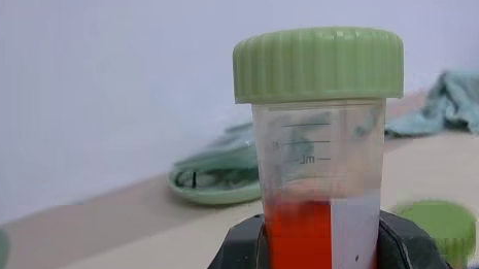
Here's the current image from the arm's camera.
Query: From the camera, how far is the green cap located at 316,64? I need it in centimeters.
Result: Close to 6.8 cm.
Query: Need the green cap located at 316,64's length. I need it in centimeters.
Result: It comes to about 3.1 cm.
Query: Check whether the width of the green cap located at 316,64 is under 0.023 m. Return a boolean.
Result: true
